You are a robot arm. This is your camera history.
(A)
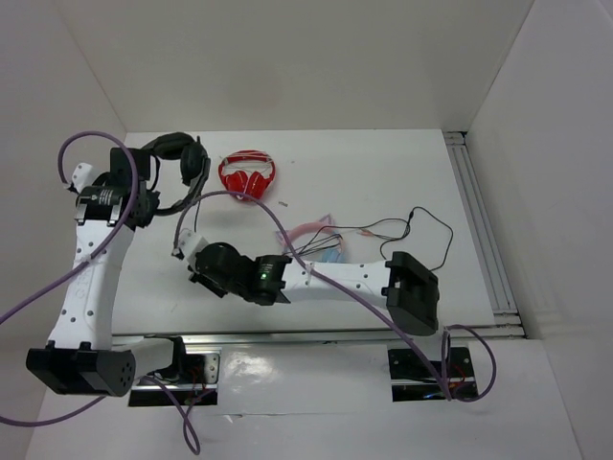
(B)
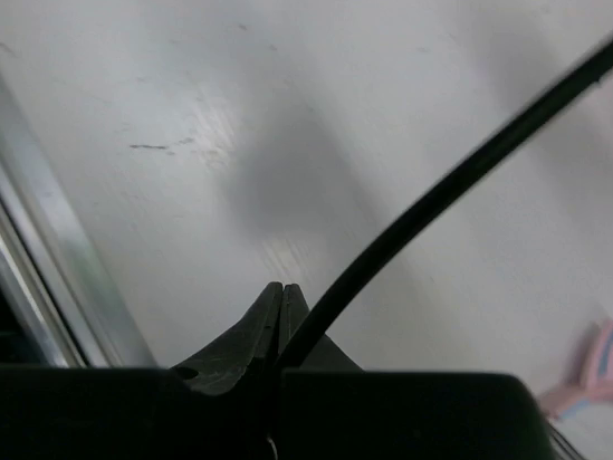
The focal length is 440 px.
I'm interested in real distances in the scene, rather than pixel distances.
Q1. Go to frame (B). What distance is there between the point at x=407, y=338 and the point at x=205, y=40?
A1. 0.250 m

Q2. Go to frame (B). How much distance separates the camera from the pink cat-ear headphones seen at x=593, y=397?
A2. 0.281 m

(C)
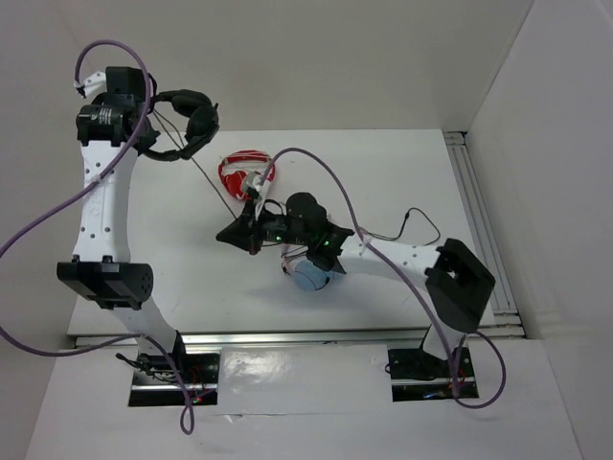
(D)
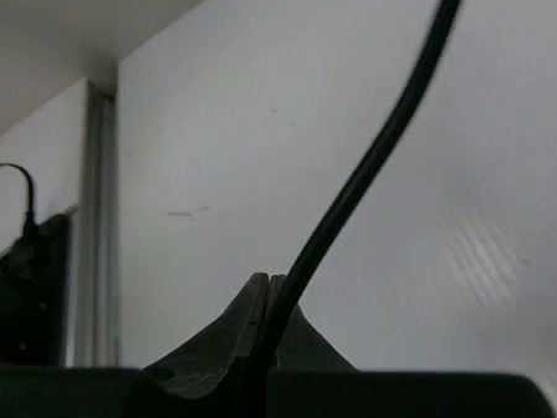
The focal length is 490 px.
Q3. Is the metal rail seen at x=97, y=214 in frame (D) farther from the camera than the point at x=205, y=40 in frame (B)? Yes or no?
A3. Yes

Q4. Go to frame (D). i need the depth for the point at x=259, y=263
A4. 0.316 m

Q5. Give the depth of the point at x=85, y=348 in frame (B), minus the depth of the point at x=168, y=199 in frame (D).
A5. -0.118 m

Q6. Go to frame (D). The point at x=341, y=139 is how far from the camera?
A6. 0.332 m

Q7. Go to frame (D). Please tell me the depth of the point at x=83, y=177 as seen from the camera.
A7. 0.474 m

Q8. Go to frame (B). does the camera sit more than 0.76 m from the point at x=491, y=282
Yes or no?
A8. No

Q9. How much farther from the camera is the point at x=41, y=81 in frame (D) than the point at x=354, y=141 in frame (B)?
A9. 0.254 m

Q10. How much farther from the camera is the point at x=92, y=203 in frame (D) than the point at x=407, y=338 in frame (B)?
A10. 0.156 m

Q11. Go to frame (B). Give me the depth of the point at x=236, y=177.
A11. 0.299 m

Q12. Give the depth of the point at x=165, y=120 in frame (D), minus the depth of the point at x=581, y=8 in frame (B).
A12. 0.108 m

